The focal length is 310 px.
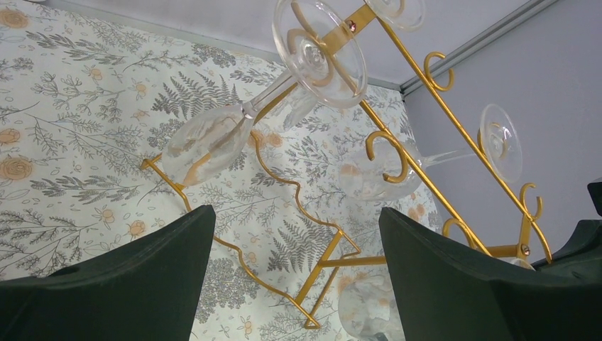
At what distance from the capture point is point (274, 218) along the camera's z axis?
0.51 m

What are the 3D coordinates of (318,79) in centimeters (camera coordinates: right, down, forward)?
(0.9, -5.5, 17.6)

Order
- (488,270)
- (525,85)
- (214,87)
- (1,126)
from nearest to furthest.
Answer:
(488,270) → (1,126) → (214,87) → (525,85)

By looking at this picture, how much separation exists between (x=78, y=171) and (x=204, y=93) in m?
0.22

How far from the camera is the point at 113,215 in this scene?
14.89 inches

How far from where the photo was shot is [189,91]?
0.49m

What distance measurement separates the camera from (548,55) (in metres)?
0.66

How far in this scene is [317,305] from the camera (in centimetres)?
50.1

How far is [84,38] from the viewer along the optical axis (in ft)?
1.40

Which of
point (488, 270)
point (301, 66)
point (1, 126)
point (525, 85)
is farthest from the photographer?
point (525, 85)

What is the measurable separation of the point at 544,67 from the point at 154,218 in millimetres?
832

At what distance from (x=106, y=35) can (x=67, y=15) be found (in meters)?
0.05

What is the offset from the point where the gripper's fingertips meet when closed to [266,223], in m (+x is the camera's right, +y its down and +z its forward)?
(-0.057, 0.062, 0.349)

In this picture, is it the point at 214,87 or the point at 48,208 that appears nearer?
the point at 48,208

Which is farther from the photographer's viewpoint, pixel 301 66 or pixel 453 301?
pixel 301 66

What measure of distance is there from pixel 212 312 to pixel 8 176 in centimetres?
28.4

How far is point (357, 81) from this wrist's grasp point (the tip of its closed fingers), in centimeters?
10.0

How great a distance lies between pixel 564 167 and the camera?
64.3 cm

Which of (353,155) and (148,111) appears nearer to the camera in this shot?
(148,111)

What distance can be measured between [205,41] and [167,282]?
540 mm

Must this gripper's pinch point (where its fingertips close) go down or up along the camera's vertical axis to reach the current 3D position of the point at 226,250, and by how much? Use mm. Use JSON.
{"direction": "down", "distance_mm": 93}

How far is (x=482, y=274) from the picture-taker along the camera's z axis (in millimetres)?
70

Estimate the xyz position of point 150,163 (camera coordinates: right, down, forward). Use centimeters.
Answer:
(-21.1, -1.4, 42.2)

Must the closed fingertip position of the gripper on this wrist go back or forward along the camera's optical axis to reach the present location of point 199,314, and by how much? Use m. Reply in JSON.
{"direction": "forward", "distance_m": 0.248}

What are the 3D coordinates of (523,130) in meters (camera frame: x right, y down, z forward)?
(0.514, -0.101, 0.703)

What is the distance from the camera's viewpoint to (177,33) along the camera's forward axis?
20.36 inches

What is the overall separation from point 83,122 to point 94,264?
399mm
